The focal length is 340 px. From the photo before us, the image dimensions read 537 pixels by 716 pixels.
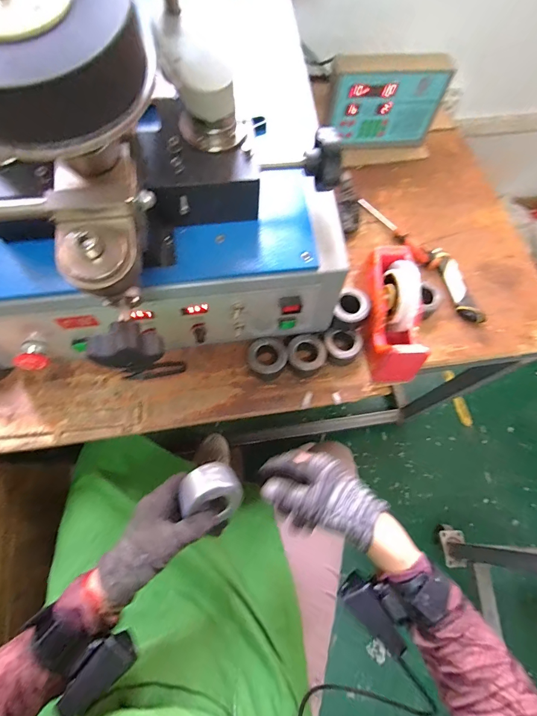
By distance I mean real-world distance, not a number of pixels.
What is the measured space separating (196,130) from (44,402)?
435mm

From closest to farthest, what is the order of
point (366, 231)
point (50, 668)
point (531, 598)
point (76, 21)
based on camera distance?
point (76, 21), point (50, 668), point (366, 231), point (531, 598)

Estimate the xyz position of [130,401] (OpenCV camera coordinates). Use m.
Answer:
(-0.215, 0.067, 0.529)

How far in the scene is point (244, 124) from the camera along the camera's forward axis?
367 millimetres

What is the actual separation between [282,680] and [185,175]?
2.001 ft

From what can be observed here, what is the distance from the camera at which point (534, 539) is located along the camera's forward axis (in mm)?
1043

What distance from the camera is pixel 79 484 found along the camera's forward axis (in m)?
0.578

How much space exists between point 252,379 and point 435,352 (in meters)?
0.316

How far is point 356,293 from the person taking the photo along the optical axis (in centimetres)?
53.0

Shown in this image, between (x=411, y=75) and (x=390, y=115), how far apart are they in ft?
0.228

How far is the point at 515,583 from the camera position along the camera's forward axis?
3.379 feet

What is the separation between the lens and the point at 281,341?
542 mm

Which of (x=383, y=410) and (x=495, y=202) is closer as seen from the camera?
(x=495, y=202)

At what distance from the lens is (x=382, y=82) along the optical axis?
2.109 ft

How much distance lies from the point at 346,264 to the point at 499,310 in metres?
0.369

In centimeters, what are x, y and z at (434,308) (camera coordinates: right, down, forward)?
(28.5, -8.5, 58.2)

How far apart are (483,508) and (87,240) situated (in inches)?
50.99

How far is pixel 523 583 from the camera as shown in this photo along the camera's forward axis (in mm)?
1021

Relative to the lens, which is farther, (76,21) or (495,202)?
(495,202)

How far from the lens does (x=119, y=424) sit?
51.3 centimetres

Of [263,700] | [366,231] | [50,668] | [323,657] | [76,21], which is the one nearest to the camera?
[76,21]

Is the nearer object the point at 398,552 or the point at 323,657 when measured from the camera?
the point at 398,552

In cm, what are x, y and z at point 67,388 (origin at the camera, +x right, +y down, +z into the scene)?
(-31.3, 4.6, 52.7)
